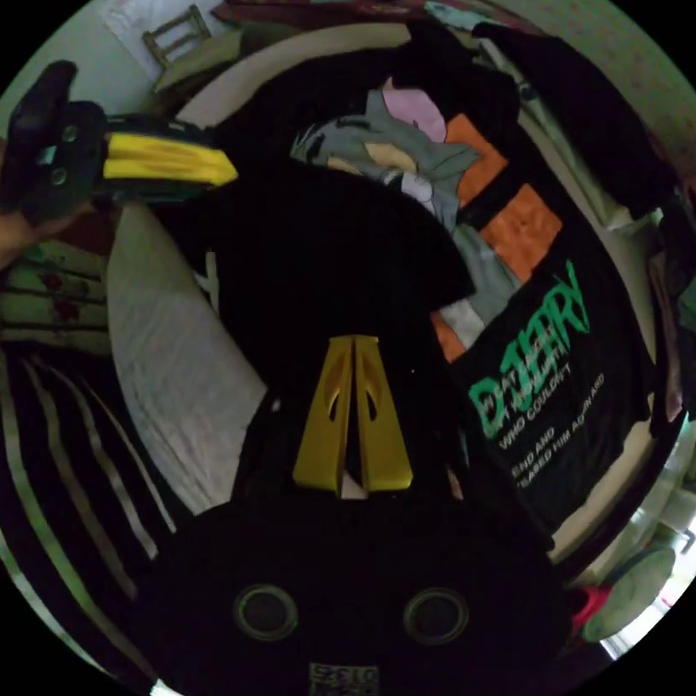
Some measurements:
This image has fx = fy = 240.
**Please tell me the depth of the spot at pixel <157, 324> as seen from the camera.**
Around 210 mm.

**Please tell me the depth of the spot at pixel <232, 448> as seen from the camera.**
Around 213 mm.

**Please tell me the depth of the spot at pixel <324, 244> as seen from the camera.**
Around 193 mm.

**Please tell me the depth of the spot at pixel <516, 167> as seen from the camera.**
Around 193 mm.

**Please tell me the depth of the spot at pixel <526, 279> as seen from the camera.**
Around 199 mm.

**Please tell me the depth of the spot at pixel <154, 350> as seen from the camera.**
Around 212 mm.

